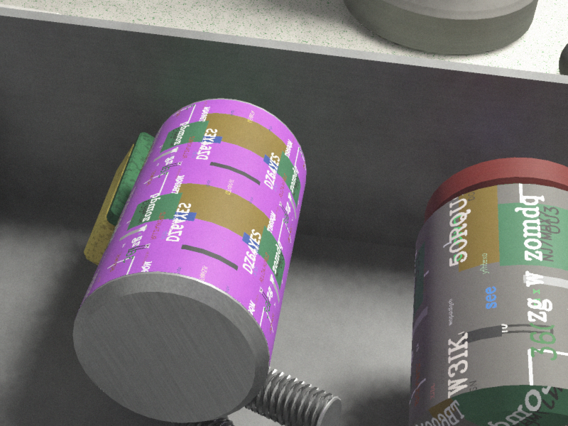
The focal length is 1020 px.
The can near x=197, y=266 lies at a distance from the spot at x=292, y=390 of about 4.1 in.
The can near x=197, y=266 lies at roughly 12.8 in from the camera.
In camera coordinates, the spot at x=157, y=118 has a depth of 20.1 in.
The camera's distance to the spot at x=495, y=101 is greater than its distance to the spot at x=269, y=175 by 3.9 in.
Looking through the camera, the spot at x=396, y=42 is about 27.4 in away.
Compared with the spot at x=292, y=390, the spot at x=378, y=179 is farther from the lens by 4.5 in.
